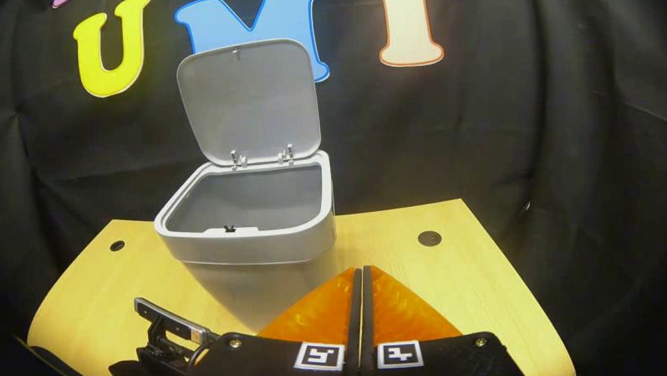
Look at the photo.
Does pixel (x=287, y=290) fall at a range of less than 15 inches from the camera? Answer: Yes.
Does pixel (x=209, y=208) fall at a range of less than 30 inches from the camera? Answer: Yes.
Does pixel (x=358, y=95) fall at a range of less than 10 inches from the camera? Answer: No.
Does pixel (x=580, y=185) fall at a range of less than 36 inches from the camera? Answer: Yes.
